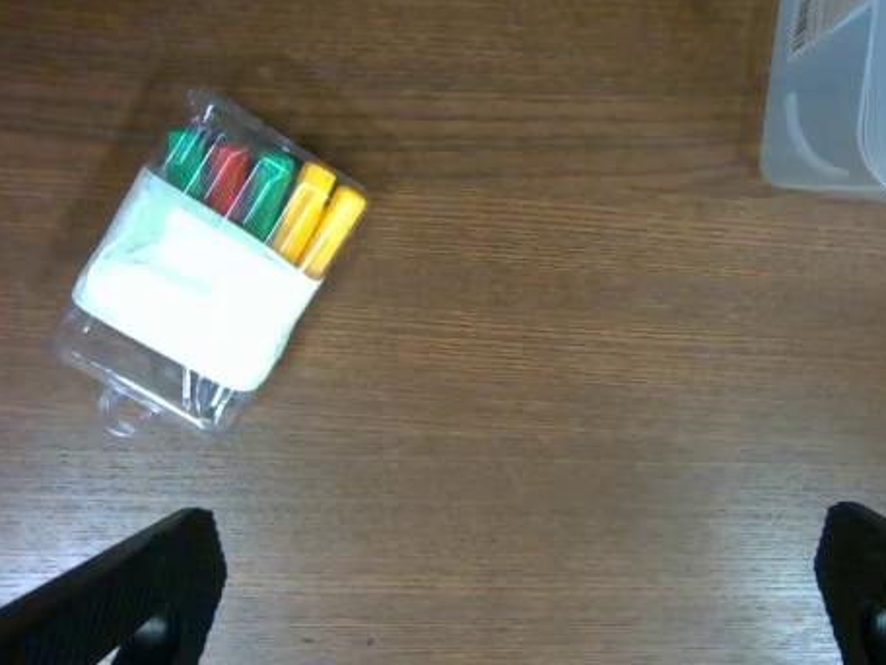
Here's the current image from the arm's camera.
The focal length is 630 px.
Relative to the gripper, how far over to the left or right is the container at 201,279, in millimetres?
My estimate is 110 mm left.
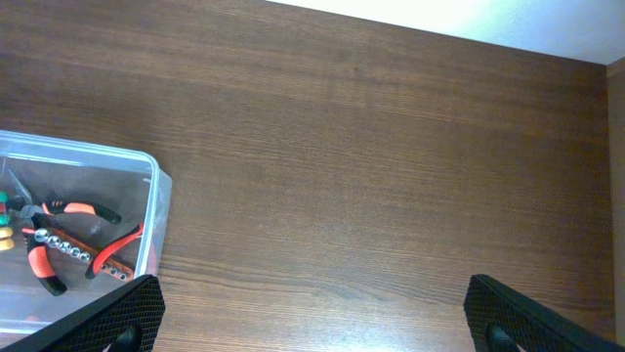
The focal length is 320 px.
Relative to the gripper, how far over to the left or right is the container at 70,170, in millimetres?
My estimate is 313 mm left.
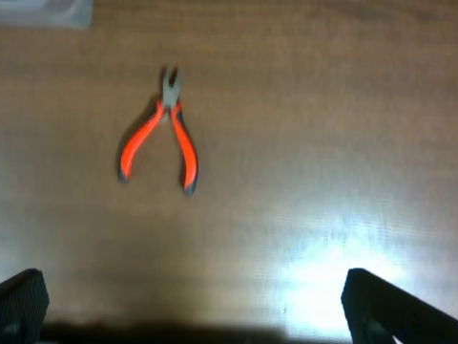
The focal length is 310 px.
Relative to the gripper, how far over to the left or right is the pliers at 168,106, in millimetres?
My estimate is 21 mm left.
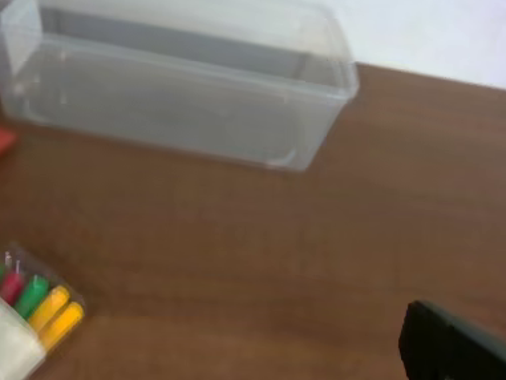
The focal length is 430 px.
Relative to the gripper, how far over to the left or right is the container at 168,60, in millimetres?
My estimate is 25 mm left.
